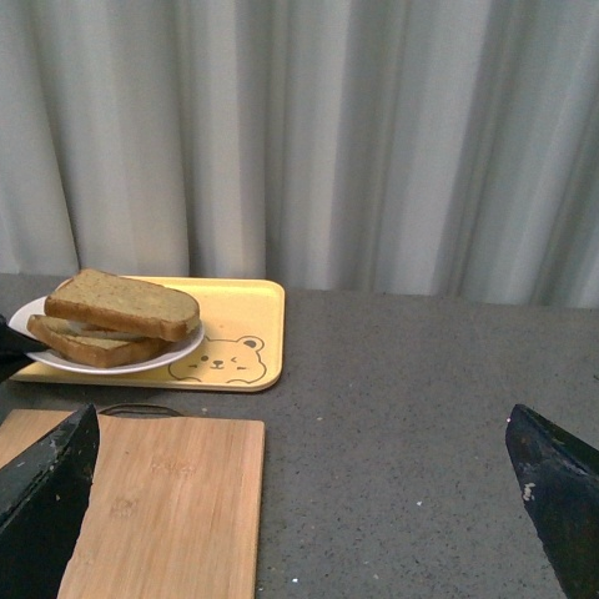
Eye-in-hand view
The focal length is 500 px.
| TCP approach distance the cutting board near (x=171, y=518) | 6.3 inches. |
| remaining stroke from fingertips to the plate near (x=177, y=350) | 13.9 inches. |
| gripper lateral delta to the cutting board near (x=171, y=518) | 2.6 inches left. |
| sideways alignment to the plate | 3.4 inches left. |
